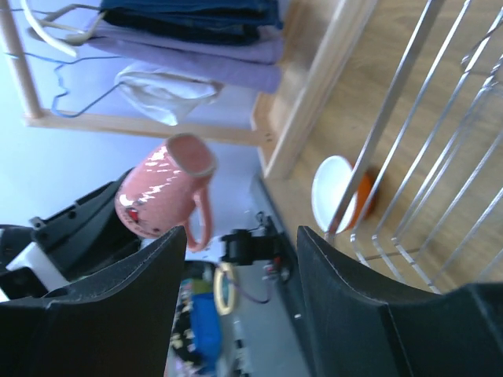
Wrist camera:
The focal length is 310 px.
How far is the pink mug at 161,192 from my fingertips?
around 13.6 centimeters
